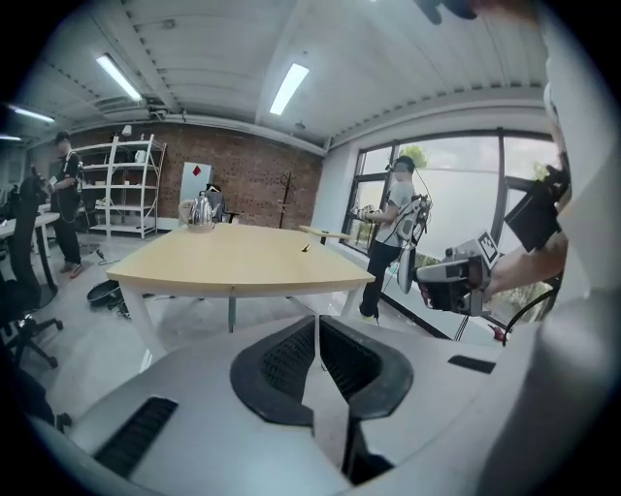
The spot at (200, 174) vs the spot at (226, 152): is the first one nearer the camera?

Yes.

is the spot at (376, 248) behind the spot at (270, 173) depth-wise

No.

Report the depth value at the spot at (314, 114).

2.19 metres.

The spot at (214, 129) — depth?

2.22 metres.

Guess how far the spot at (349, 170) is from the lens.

2.77 metres.

